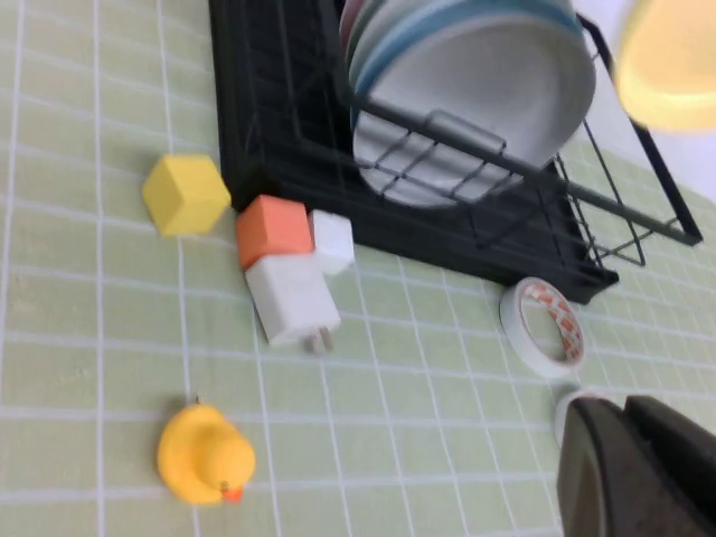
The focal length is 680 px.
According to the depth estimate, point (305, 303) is 42 centimeters from the camera.
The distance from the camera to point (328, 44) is 41 centimeters.
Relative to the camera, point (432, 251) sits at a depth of 56 centimeters.
